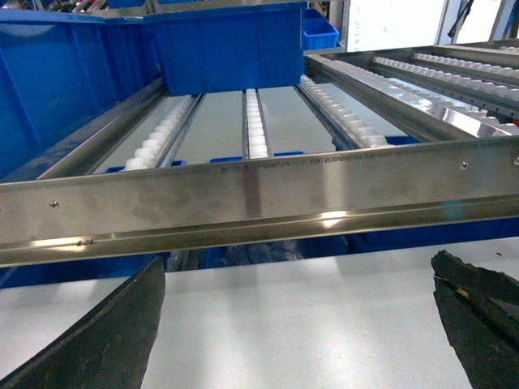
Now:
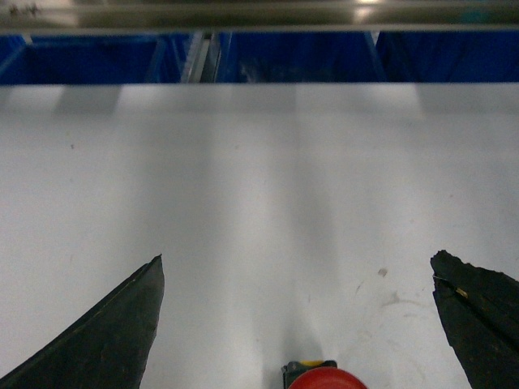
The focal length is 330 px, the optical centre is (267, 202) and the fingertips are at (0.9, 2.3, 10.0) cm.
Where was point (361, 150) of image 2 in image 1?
[301, 308]
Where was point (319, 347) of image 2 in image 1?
out of view
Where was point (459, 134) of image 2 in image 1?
[366, 289]
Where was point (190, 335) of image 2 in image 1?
out of view
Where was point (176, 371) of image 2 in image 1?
out of view
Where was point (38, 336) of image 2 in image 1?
out of view
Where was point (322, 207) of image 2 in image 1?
[275, 354]
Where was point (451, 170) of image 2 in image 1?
[363, 316]
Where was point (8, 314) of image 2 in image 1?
out of view
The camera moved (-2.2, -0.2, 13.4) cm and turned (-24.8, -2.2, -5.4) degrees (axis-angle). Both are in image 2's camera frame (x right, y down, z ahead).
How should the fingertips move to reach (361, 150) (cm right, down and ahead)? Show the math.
Match in image 1: (301, 308)
Lens distortion: small
With the camera's turn undone = (301, 308) rotated by (24.8, 2.2, 5.4) degrees = (309, 165)
Shift in x = 309 - 361 = -52 px
Pixels from centre = 309 - 267 = 42 px
Depth = (focal length * move right - pixels from centre * move ahead) / shift = (330 * (-2.2) - 42 * 13.4) / (-52) = (-726 - 562.8) / (-52) = -1288.8 / (-52) = 24.8 cm
Right of the camera = (x - centre x) * depth / focal length = (361 - 267) * 24.8 / 330 = 7.1 cm
Down from the camera = (y - centre y) * depth / focal length = (150 - 202) * 24.8 / 330 = -3.9 cm
From the fingertips = (right, down, depth) - fingertips = (7.1, -3.9, 24.8) - (0.9, 2.3, 10.0) = (6.2, -6.2, 14.8) cm
Between the fingers? no
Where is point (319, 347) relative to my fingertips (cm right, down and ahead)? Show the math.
Match in image 1: out of view, so can't triangulate
Depth ~ 19.1 cm
Right of the camera = (x - centre x) * depth / focal length = (319 - 267) * 19.1 / 330 = 3.0 cm
Down from the camera = (y - centre y) * depth / focal length = (347 - 202) * 19.1 / 330 = 8.4 cm
From the fingertips = (right, down, depth) - fingertips = (3.0, 8.4, 19.1) - (0.9, 2.3, 10.0) = (2.1, 6.1, 9.1) cm
Between the fingers? no
